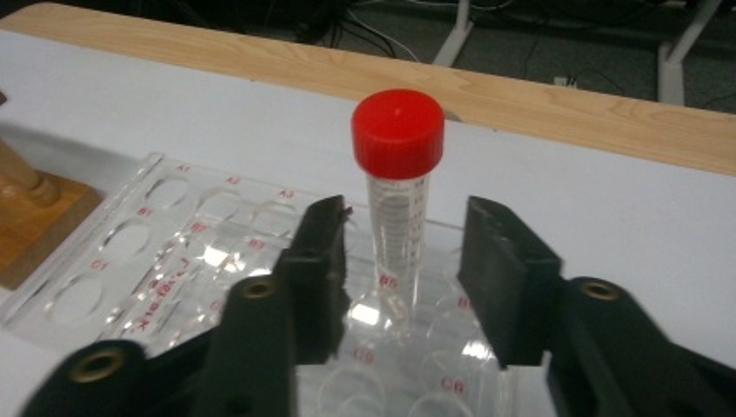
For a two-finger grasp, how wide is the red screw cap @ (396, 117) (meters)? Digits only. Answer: 0.020
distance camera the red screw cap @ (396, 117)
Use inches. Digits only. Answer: 3.2
